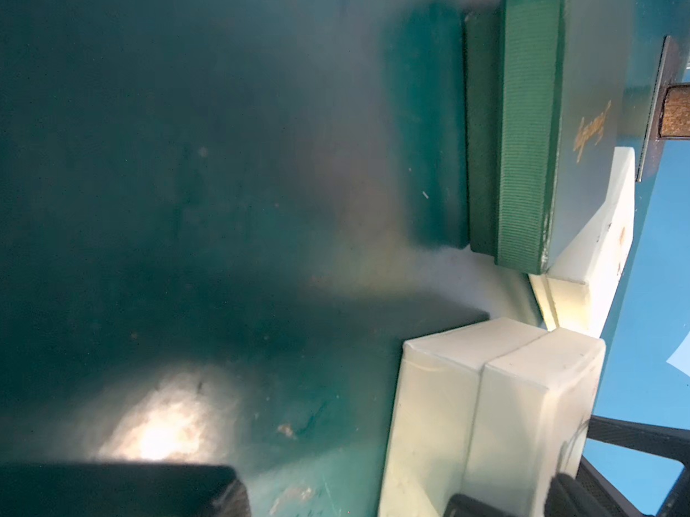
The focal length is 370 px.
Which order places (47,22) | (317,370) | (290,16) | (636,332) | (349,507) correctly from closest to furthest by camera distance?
(47,22), (290,16), (317,370), (349,507), (636,332)

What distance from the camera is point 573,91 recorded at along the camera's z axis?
0.107 metres

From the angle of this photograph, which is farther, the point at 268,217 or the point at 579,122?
the point at 579,122

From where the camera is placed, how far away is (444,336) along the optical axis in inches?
5.46

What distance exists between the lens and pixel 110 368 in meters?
0.070

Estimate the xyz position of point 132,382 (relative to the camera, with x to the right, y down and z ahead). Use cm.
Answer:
(-3.7, 2.1, 7.3)

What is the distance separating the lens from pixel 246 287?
3.28 inches

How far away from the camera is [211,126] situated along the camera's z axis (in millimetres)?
72

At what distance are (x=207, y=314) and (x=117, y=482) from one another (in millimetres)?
32

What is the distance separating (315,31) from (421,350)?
93 millimetres

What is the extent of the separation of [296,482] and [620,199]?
202 millimetres

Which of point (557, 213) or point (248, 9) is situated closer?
point (248, 9)

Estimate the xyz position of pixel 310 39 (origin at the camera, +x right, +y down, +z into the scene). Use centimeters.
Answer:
(-0.7, -4.3, 8.0)

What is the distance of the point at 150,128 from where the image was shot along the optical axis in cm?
6.6

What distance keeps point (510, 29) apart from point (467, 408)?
111 millimetres

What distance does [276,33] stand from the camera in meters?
0.076

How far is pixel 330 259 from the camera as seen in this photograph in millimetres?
97

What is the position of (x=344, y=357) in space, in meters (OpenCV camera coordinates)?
(0.001, 0.027, 0.109)

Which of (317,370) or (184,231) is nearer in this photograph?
(184,231)

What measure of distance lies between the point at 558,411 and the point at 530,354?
0.85 inches

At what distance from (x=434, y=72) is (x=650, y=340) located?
2.148 feet

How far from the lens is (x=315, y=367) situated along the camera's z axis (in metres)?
0.102

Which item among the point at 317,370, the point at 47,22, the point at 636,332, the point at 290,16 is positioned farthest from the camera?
the point at 636,332
